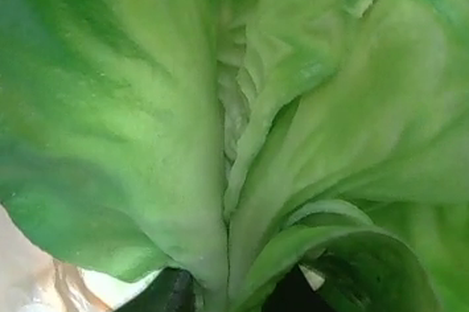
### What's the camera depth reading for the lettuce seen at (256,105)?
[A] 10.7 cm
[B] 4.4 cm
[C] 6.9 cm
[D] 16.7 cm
A

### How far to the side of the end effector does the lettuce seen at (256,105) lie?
0.6 cm right.

